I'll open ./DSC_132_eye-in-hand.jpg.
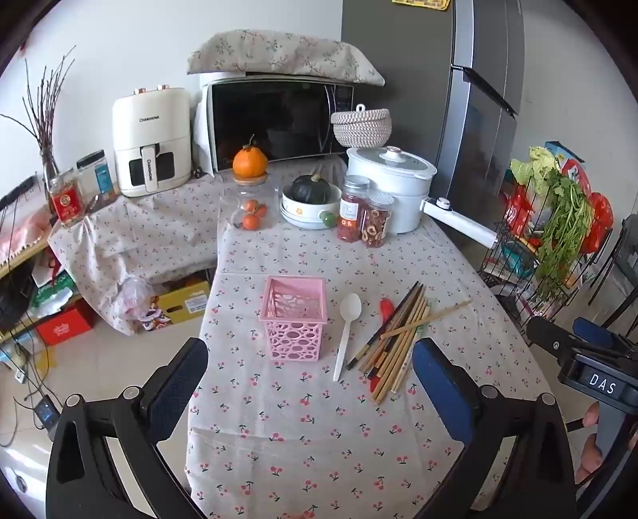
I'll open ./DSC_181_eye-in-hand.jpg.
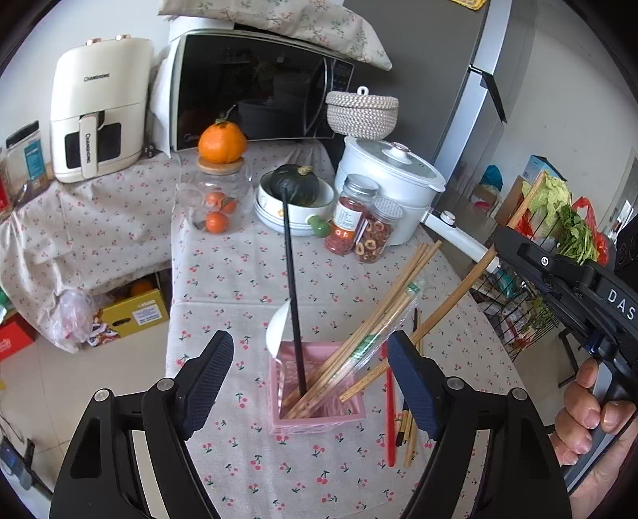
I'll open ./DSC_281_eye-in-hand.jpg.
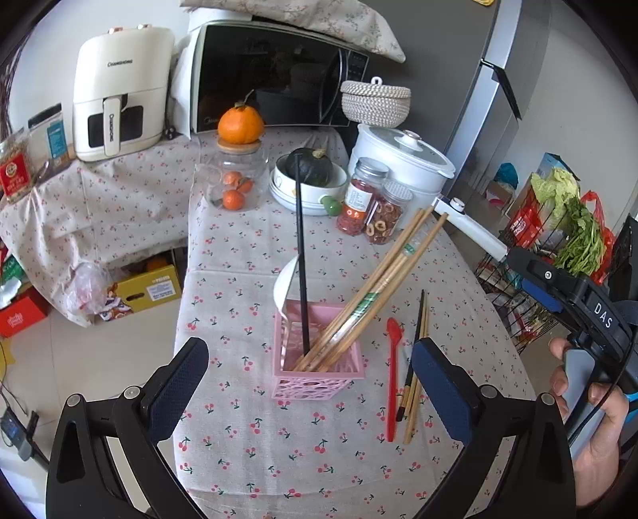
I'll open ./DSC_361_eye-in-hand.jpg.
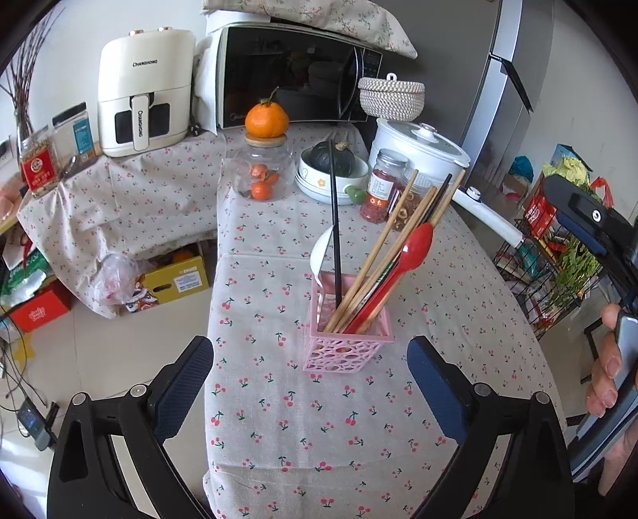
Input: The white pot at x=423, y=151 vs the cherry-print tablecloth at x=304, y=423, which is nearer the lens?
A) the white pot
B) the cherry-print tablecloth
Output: B)
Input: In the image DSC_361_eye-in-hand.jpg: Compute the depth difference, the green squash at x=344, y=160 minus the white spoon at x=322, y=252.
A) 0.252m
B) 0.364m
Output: A)
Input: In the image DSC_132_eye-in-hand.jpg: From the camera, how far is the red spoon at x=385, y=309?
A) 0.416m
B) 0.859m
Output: A)
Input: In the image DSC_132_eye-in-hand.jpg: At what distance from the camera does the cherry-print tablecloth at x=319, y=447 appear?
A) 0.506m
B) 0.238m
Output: B)
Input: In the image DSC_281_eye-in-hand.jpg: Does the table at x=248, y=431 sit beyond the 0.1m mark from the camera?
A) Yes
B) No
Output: A)
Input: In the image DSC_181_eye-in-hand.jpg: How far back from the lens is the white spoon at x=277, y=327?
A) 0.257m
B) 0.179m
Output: B)
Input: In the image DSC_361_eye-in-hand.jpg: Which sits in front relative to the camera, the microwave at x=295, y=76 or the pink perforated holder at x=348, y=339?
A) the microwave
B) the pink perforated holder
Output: B)
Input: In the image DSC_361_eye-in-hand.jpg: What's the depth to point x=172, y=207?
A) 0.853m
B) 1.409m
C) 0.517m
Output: C)
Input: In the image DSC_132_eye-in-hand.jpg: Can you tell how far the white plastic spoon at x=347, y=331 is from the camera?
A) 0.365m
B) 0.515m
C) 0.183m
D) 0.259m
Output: A)
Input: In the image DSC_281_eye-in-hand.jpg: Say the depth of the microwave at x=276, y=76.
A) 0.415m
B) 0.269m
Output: A)
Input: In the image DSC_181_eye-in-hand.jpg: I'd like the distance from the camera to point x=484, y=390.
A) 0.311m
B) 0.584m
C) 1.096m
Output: A)
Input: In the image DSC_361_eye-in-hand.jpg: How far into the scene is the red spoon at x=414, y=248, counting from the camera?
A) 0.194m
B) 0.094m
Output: A)
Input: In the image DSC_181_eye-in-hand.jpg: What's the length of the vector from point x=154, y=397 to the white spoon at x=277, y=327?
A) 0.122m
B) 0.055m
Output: A)
